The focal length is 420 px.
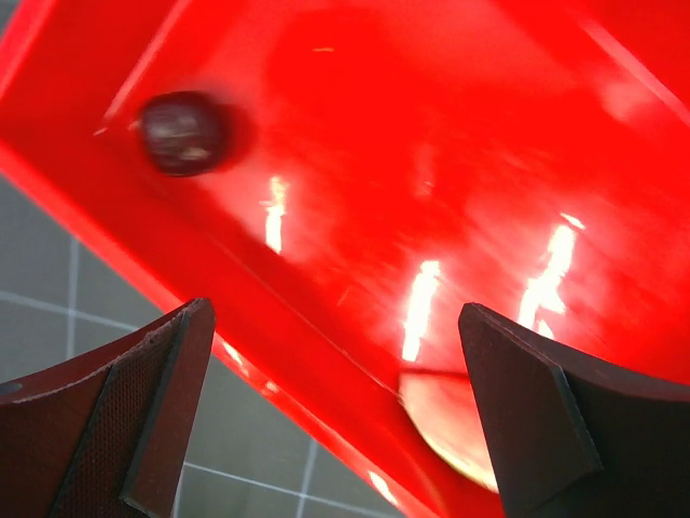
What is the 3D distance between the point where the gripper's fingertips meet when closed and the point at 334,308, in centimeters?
14.9

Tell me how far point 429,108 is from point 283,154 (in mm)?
98

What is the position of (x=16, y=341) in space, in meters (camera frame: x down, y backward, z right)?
(0.066, -0.342, -0.269)

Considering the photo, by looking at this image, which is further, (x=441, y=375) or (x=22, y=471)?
(x=441, y=375)

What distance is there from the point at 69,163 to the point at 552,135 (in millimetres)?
292

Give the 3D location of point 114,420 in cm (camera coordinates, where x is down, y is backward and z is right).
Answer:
(3.2, -8.5, -4.7)

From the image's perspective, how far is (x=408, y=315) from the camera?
0.958ft

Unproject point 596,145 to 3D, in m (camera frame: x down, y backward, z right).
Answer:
(-0.071, -0.255, 0.153)

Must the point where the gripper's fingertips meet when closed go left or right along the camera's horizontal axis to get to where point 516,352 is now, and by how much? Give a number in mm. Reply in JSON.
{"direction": "right", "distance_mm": 45}

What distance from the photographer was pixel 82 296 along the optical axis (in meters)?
0.326

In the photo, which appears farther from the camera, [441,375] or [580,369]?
[441,375]

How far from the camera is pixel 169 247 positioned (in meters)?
0.257

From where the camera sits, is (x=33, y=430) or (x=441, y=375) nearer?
(x=33, y=430)

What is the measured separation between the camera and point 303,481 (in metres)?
0.337

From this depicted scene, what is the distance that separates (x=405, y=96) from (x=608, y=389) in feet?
0.747

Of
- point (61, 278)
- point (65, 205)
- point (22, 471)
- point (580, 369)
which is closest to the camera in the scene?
point (22, 471)

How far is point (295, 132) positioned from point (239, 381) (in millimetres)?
189

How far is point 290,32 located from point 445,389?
0.827 feet

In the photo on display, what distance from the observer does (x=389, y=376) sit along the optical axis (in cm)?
30.1

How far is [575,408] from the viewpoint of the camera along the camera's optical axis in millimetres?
78

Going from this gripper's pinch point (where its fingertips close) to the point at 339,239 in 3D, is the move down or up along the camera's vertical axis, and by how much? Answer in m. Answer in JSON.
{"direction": "up", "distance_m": 0.033}

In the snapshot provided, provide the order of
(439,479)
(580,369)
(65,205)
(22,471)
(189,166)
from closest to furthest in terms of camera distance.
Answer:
(22,471) < (580,369) < (65,205) < (189,166) < (439,479)

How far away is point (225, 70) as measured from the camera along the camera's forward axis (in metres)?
0.271

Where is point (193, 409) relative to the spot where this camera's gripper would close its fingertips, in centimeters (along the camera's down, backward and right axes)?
(2.8, 1.9, -4.4)

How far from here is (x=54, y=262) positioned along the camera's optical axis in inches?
12.68

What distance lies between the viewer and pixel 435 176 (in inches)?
10.68

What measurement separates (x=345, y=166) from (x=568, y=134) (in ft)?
0.454
